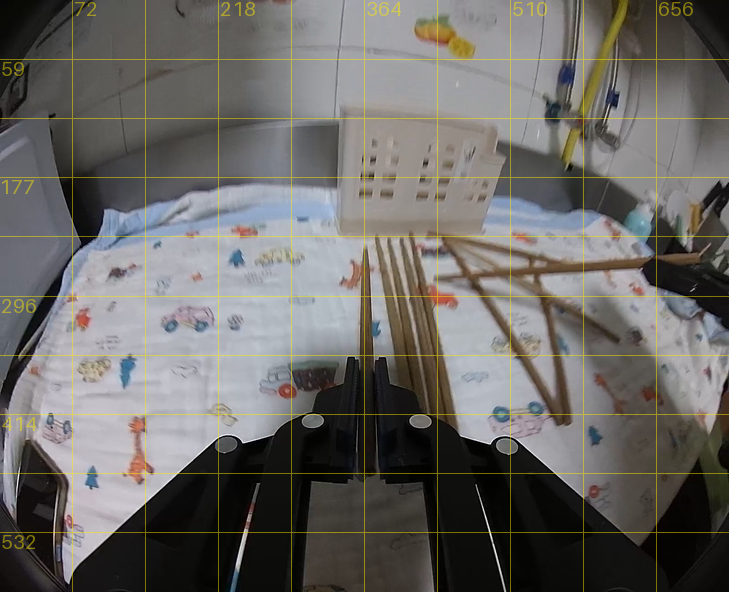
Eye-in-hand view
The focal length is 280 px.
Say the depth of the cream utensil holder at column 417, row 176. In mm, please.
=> 269
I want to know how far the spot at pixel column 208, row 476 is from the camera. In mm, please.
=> 52
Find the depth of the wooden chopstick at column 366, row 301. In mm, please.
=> 236
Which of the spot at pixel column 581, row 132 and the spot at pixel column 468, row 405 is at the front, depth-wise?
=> spot at pixel column 468, row 405
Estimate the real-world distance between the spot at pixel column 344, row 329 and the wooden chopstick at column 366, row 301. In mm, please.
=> 35
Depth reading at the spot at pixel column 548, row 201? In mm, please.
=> 463
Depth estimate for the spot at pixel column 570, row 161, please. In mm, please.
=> 415
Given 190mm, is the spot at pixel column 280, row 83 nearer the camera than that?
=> No.
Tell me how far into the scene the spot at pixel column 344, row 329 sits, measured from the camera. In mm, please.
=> 214
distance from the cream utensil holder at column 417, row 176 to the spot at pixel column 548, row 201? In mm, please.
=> 378
